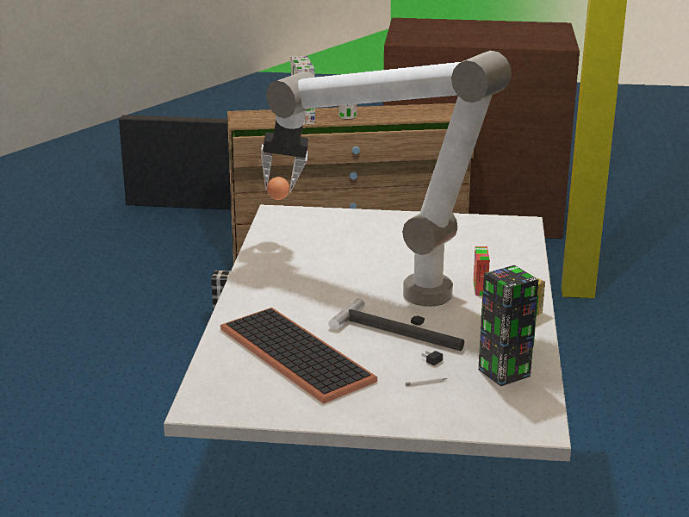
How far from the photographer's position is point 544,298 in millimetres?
2537

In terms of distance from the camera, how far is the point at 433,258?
2.474m

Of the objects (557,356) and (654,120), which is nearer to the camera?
(557,356)

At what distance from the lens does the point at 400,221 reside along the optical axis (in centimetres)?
291.4

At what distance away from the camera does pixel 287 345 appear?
230.9 cm

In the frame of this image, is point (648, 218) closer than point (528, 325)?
No

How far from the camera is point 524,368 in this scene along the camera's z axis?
7.281 feet

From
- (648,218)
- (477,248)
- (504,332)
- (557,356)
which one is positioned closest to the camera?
(504,332)

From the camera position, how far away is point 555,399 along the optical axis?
7.105ft

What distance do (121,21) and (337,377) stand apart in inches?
164.43

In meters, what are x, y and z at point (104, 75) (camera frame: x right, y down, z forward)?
(-1.235, -0.942, 5.957)

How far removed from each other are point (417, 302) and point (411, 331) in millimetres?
151

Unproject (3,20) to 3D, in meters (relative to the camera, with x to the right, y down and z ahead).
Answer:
(-1.584, -1.108, 5.381)

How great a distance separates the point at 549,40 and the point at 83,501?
2.529 metres

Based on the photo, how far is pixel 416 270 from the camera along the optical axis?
250.4 cm

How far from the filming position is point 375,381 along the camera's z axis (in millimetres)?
2212

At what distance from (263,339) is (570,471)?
1.320 meters
